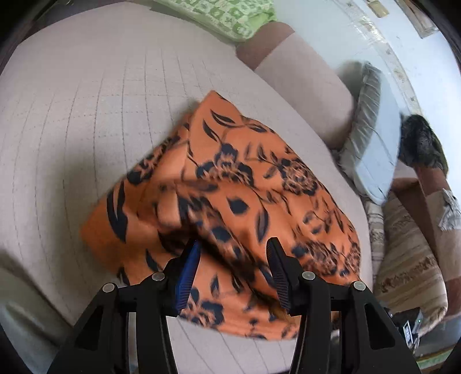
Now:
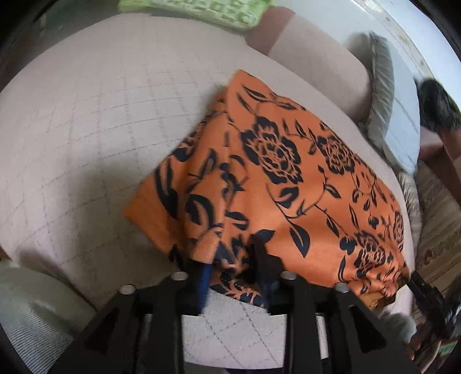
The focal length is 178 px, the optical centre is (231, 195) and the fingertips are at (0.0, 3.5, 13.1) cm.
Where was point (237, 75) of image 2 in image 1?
[208, 99]
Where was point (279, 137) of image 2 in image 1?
[235, 163]
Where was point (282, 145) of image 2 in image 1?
[238, 171]
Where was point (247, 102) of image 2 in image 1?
[213, 129]
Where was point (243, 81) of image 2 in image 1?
[212, 106]
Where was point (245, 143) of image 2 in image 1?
[200, 175]
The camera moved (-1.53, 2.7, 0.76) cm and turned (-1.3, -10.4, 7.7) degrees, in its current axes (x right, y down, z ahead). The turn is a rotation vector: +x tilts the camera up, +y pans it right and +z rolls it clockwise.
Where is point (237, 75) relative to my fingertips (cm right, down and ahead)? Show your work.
Same point in image 1: (208, 99)
Lens distortion: too large to triangulate
Depth ≈ 19.4 cm
Right of the camera ≈ 0.8 cm
Down from the camera ≈ -15.6 cm
From the fingertips = (right, down, depth) - fingertips = (0.8, -15.6, 19.4) - (0.0, 3.5, 13.1) = (0.8, -19.1, 6.3) cm
Would the fingertips close on that exact spot? no
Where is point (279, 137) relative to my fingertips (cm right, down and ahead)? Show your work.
Same point in image 1: (235, 163)
Lens distortion: too large to triangulate
Depth ≈ 18.7 cm
Right of the camera ≈ 5.3 cm
Down from the camera ≈ -6.5 cm
From the fingertips = (right, down, depth) - fingertips = (5.3, -6.5, 18.7) - (0.0, 3.5, 13.1) = (5.3, -10.0, 5.6) cm
Would the fingertips close on that exact spot? no
